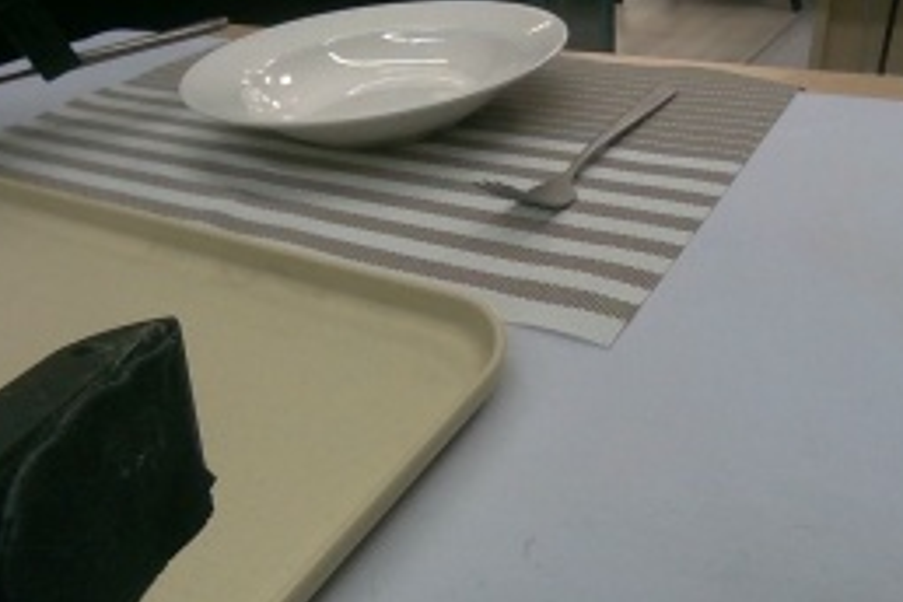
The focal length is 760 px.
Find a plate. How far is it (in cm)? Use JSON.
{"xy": [355, 78], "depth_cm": 47.1}
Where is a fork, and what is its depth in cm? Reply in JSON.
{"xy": [551, 194], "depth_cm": 33.7}
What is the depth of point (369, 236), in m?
0.326
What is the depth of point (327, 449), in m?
0.219
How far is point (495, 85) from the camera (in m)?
0.363
